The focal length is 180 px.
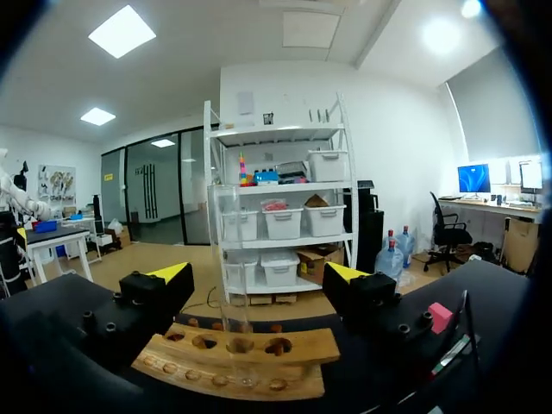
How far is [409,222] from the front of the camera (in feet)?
5.635

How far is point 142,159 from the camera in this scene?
325.8cm

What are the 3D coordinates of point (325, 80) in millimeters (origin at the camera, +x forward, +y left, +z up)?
(1686, -708, 1390)

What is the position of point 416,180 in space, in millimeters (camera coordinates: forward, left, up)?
(1648, -1858, 247)

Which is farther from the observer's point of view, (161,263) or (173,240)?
(173,240)

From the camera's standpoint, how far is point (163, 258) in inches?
99.01

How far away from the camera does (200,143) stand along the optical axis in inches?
123.94

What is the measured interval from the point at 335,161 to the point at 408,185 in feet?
4.143

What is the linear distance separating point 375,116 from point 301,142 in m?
0.996

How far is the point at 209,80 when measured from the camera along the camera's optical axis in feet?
6.833

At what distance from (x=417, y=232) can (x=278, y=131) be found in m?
2.118

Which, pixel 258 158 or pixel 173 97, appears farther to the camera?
pixel 173 97

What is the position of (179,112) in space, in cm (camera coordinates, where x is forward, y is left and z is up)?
(294.3, 162.0, 170.0)

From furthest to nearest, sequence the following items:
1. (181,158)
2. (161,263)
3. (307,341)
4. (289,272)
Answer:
(181,158), (161,263), (289,272), (307,341)

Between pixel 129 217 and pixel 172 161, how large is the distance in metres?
1.717

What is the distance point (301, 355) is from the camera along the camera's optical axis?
0.094m

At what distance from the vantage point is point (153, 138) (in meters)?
3.182

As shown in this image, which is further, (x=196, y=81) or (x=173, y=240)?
(x=173, y=240)

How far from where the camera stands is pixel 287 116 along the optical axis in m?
1.768

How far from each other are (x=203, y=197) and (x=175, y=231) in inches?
36.52

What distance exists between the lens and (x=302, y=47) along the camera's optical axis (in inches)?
57.27

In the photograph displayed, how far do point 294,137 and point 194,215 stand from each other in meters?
2.448

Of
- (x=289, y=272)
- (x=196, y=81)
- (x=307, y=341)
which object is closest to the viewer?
(x=307, y=341)
